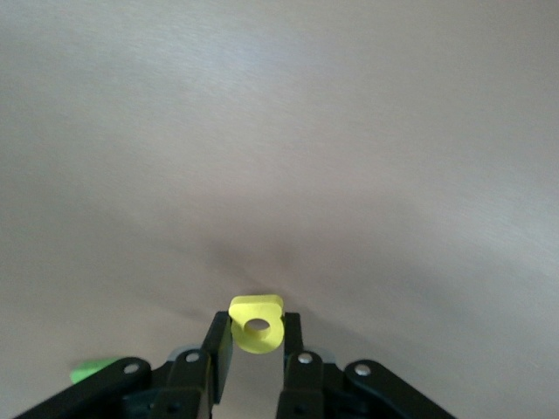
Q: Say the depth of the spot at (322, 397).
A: 3.6 inches
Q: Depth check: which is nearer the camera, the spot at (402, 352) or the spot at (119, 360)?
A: the spot at (119, 360)
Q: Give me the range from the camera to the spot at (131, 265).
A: 7.0 inches
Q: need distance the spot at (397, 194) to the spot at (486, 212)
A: 1.8 inches
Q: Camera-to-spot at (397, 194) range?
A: 6.6 inches
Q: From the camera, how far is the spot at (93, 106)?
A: 6.6 inches
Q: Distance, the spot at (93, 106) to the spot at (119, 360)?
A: 4.8 inches
